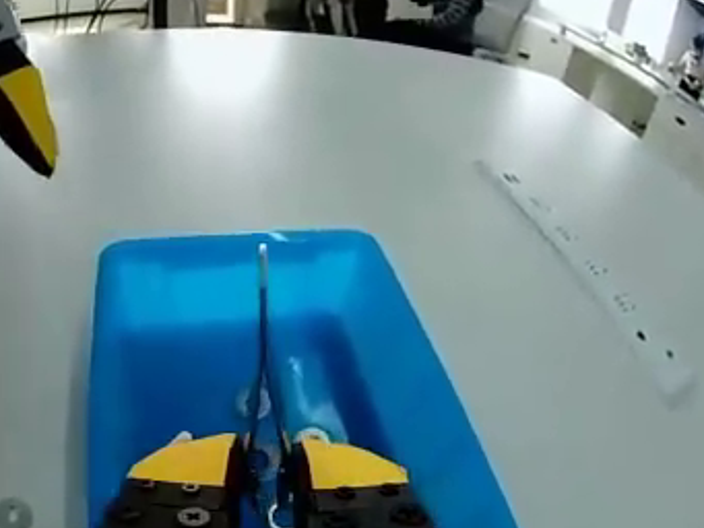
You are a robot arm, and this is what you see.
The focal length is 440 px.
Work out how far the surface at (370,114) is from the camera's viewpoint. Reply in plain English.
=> Depth: 0.456 meters.
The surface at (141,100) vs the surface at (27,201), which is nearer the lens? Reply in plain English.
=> The surface at (27,201), by the look of it.
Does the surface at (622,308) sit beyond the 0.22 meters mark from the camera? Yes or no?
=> yes
